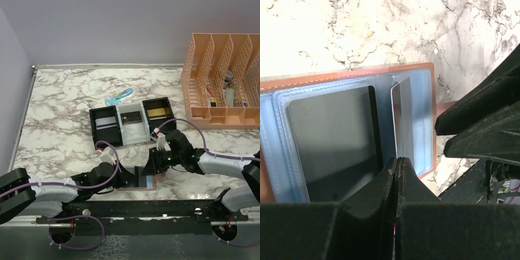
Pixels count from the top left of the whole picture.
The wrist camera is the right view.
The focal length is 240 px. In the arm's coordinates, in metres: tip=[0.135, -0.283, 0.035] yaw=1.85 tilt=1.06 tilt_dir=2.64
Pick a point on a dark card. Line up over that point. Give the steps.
Dark card: at (331, 136)
Going straight down, the gripper lands at: (373, 155)
Offset right in the image ≈ -0.031 m
Offset up in the image ≈ 0.018 m
Image right, in the arm's axes = (cos(yaw), sin(yaw)) = (cos(1.85), sin(1.85)) = (-0.276, 0.961)
Image up, in the arm's axes = (-sin(yaw), cos(yaw)) = (-0.961, -0.276)
Move = offset right * image right + offset up * image up = -0.031 * (-0.276, 0.961) + 0.018 * (-0.961, -0.276) = (-0.009, -0.035) m
New position = tip + move = (0.135, -0.283) + (-0.009, -0.035) = (0.126, -0.318) m
Length of the move = sqrt((-0.009)^2 + (-0.035)^2) = 0.036 m
Lined up before the move (within 0.02 m)? 0.036 >= 0.02, so no
